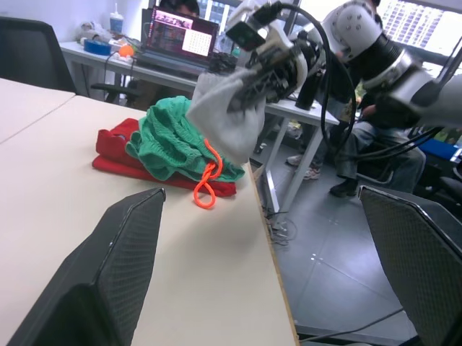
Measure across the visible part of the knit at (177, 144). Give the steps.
Physical span ≈ 12.3 cm
Edges: (146, 116), (204, 168)
Span in the image = √((204 - 146)² + (168 - 116)²) = 78 px
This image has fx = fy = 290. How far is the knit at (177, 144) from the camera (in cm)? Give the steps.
Depth = focal length · physical span / span in the image = 290 · 12.3 / 78 = 45.7 cm
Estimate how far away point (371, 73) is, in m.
0.347
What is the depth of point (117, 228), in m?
0.067
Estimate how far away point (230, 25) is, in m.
0.304
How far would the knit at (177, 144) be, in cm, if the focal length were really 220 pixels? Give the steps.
Depth = focal length · physical span / span in the image = 220 · 12.3 / 78 = 34.7 cm
